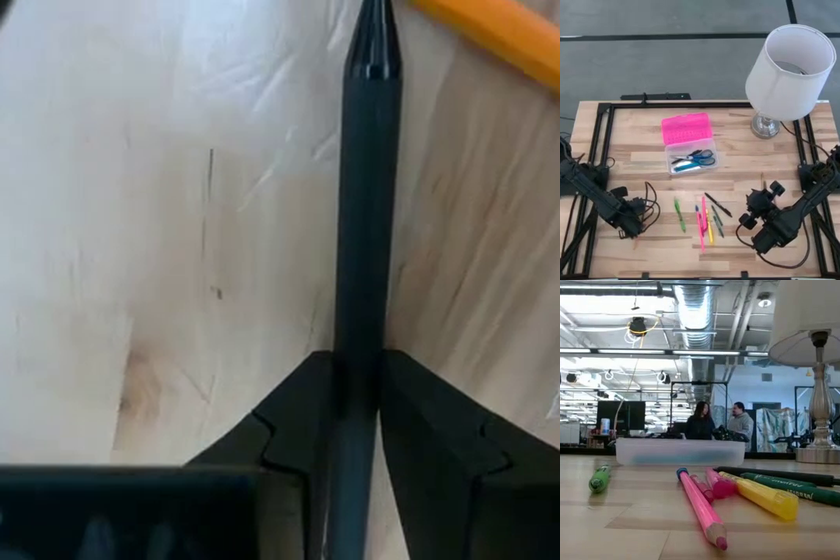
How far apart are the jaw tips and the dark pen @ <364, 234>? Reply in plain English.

Right now, the dark pen @ <364, 234> is 34 millimetres from the gripper tips.

